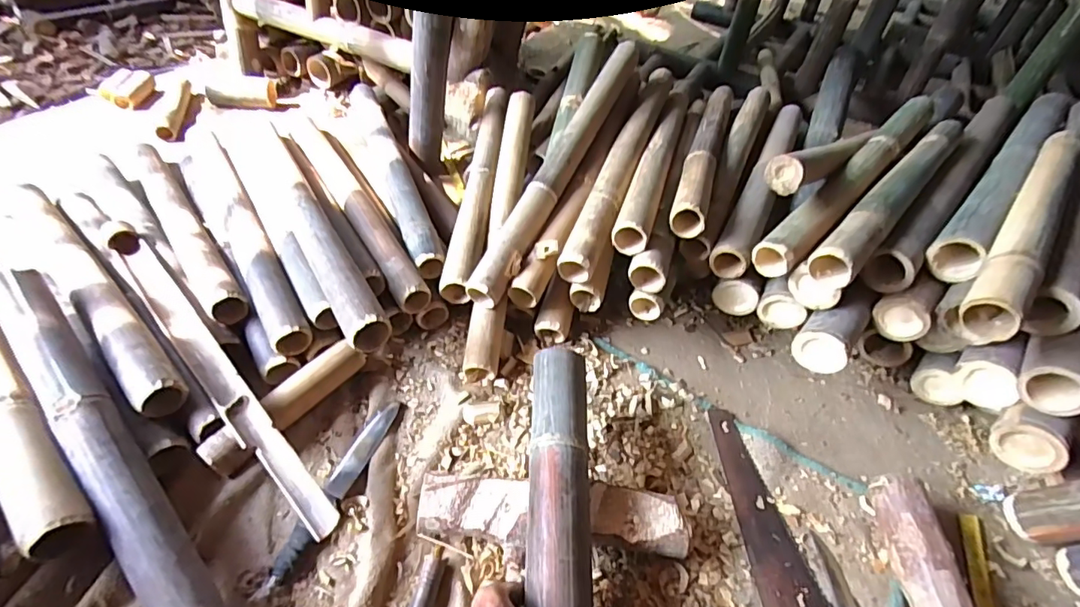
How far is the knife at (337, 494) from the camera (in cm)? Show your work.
Edges: (397, 401), (258, 599)
Real size across the line of sight ≈ 31.3 cm
Size in pixels = √((397 - 258)² + (599 - 401)²) = 242 px
Focal length ≈ 520 px
Distance from the camera = focal length · real size / size in pixels = 520 · 31.3 / 242 = 67.3 cm
